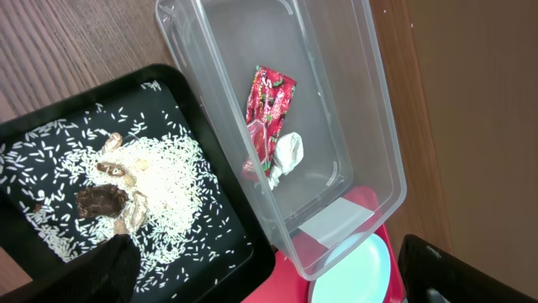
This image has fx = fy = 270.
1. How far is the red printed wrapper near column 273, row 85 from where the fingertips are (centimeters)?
26.4
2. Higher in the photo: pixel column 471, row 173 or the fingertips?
pixel column 471, row 173
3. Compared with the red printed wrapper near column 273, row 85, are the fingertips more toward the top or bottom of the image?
bottom
